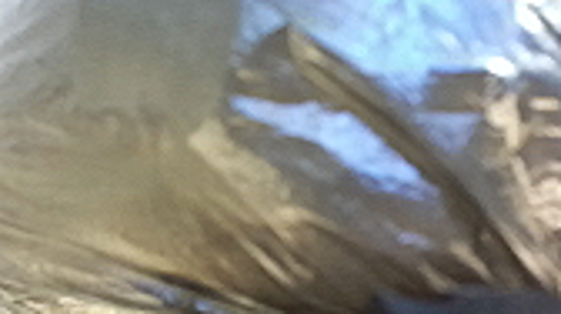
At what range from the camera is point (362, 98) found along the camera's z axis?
0.22m

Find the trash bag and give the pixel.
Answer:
(335,151)

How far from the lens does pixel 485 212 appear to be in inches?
8.64

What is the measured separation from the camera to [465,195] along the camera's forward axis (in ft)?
0.72

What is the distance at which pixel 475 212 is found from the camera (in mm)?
221
